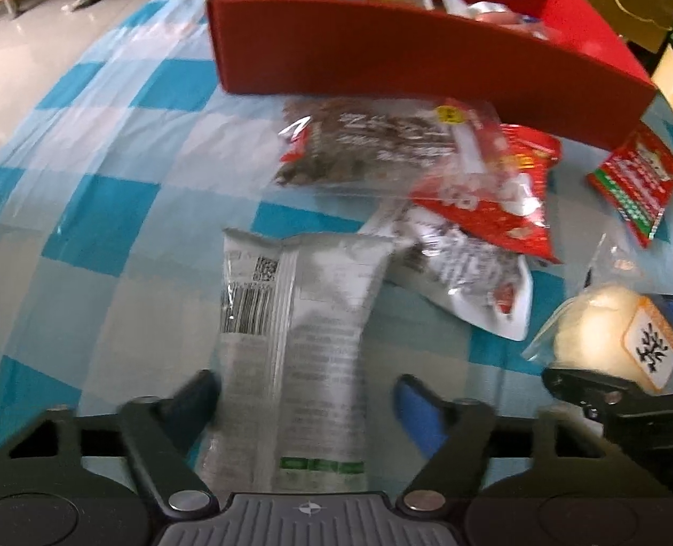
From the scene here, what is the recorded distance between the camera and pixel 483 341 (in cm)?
17.3

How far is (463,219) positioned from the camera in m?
0.174

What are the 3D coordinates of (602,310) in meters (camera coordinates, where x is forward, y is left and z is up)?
(0.143, -0.114, -0.014)

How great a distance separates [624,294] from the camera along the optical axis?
14.2 centimetres

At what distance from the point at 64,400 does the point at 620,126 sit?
1.211 ft

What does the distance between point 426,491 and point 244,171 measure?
0.582 feet

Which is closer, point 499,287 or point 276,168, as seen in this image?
point 499,287

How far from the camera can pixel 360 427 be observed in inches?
5.48

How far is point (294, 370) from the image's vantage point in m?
0.141

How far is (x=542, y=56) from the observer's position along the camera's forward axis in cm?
18.2

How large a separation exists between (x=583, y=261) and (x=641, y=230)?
6.3 cm

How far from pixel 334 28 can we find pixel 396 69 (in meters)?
0.043

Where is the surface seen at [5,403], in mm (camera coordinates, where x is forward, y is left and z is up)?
(138, 162, -63)

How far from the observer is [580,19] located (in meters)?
0.245

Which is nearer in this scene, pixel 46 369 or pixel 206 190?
pixel 46 369

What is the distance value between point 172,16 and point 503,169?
11.61 inches

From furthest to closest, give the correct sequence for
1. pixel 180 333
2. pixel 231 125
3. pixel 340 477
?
pixel 231 125, pixel 180 333, pixel 340 477

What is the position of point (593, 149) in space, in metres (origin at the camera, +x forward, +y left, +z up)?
(0.239, -0.189, 0.092)

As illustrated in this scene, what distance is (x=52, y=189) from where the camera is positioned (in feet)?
0.621

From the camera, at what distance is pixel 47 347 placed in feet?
0.501

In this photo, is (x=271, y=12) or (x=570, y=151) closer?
(x=271, y=12)

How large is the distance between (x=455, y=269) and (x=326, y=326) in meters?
0.066

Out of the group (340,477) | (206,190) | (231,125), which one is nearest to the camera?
(340,477)
